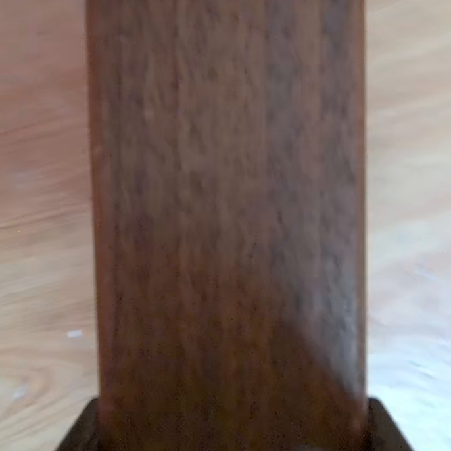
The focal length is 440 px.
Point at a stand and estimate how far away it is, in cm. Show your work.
Pixel: (225, 133)
Edges: (92, 186), (365, 184)
Size in the image = sqrt((365 - 92)^2 + (186 - 184)^2) = 273 px
Physical size ≈ 4.7 cm
Distance = focal length * physical size / size in the image = 440 * 4.7 / 273 = 7.6 cm
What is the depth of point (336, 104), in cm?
7.6
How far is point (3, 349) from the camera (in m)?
0.17
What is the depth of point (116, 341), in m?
0.08
